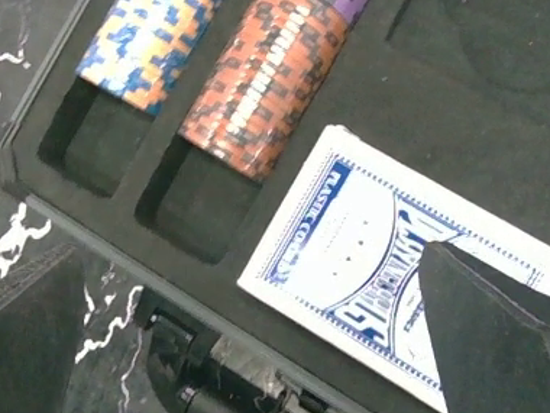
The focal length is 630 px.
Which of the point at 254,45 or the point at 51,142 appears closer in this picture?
the point at 254,45

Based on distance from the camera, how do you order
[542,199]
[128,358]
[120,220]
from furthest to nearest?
[128,358], [120,220], [542,199]

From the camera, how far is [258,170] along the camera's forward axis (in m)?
0.232

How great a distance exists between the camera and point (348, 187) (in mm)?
227

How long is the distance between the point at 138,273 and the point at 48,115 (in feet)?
0.253

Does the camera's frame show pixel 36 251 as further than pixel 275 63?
Yes

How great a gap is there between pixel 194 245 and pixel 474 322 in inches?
6.48

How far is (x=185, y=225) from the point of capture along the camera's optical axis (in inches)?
10.49

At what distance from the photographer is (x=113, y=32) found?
23.5 cm

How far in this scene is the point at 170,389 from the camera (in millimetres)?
268

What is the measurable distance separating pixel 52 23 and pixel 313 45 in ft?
0.527

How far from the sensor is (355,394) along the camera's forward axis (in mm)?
228

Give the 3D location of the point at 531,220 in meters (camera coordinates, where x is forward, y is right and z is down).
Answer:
(0.221, 0.089, 0.005)

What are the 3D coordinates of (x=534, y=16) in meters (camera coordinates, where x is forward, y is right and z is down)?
(0.247, 0.103, -0.075)

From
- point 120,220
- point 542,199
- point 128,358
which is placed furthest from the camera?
point 128,358

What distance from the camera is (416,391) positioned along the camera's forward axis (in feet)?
0.719

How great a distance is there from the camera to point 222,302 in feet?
0.784

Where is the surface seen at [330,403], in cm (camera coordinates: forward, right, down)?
(23.0, 2.0, 7.1)

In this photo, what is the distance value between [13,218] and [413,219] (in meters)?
0.202

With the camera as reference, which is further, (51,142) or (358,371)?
(51,142)

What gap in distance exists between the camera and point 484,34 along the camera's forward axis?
249mm

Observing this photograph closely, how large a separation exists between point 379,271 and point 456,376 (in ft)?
0.317

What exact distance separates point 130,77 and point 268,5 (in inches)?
2.31
